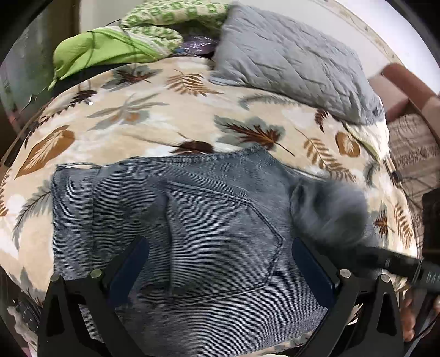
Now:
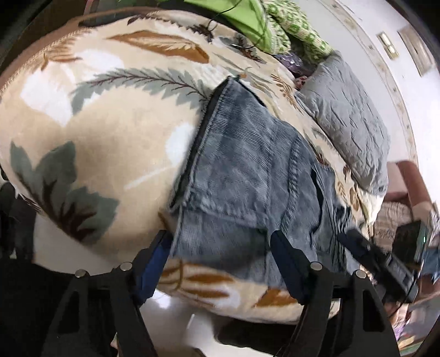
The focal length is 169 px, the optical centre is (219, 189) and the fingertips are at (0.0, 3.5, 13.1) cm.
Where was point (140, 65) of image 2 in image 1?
[30, 193]
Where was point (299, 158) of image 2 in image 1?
[130, 201]
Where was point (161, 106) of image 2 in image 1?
[42, 222]
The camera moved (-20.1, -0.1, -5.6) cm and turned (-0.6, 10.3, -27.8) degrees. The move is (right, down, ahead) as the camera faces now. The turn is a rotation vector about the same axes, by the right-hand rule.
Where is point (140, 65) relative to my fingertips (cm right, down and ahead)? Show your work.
Match in image 1: (30, 193)
Lens distortion: too large to triangulate
Depth ≈ 13.9 cm
Right of the camera ≈ -9.0 cm
Down from the camera ≈ -14.2 cm
Offset = (right, down, depth) - fingertips = (-9.0, -14.2, 13.9) - (0.0, 3.5, 13.1) = (-9.0, -17.7, 0.8) cm
Between the fingers? no
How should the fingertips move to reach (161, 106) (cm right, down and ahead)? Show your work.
Match in image 1: (42, 222)
Lens distortion: too large to triangulate
Depth ≈ 13.8 cm
Right of the camera ≈ -5.5 cm
Down from the camera ≈ -7.8 cm
Offset = (right, down, depth) - fingertips = (-5.5, -7.8, 13.8) - (0.0, 3.5, 13.1) = (-5.5, -11.3, 0.7) cm
Between the fingers? no
